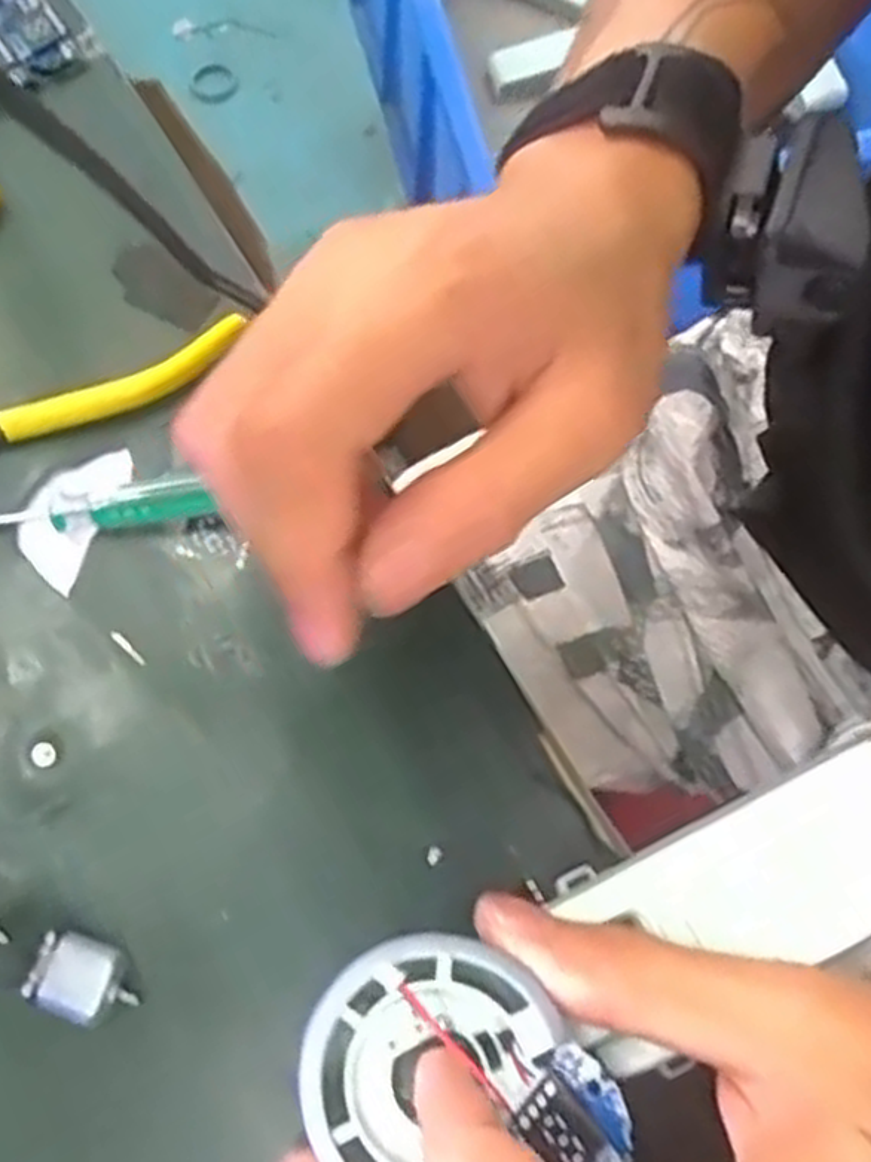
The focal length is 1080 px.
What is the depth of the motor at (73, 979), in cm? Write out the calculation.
Edge pixels: (35, 957), (139, 1003)
Real span ≈ 2.9 cm
Span in the image = √((139 − 35)² + (1003 − 957)²) = 114 px
Depth = focal length × real span / span in the image = 1080 × 2.9 / 114 = 27.5 cm
